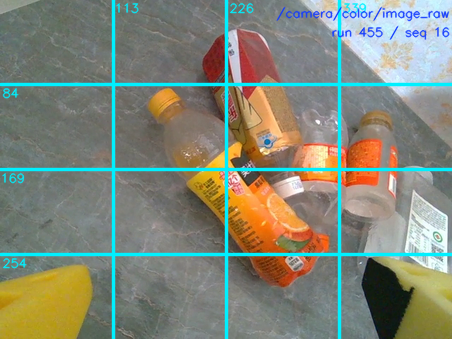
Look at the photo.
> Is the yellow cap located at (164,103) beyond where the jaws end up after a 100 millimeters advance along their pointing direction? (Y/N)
Y
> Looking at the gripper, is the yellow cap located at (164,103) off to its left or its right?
left
